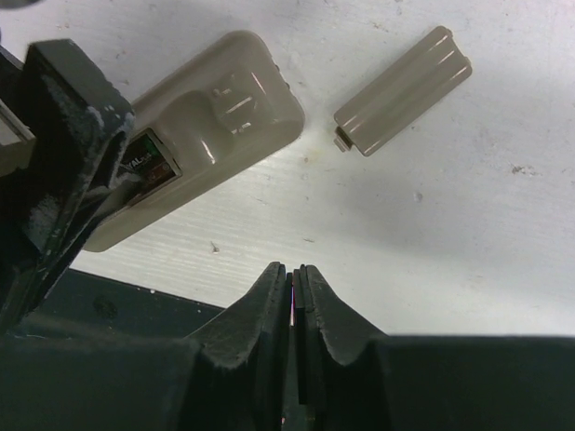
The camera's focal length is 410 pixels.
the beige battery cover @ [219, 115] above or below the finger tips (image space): above
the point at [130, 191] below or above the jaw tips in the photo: above
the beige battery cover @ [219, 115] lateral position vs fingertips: 3 centimetres to the left
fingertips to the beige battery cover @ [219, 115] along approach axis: 5 centimetres
